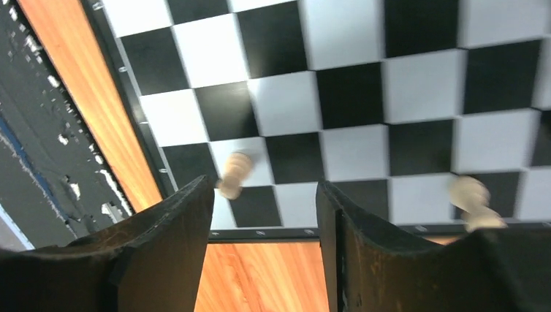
The real-world distance between pixel (325,303) and pixel (284,275) is approximately 1.7 inches.
As far as I can tell, pixel (284,275) is 9.6 inches from the camera.
Comparing how far pixel (91,124) and pixel (155,234) are from the camera, the nearer is pixel (155,234).
Measured in 3D, the distance from pixel (155,234) to pixel (219,294) is 8.4 inches.
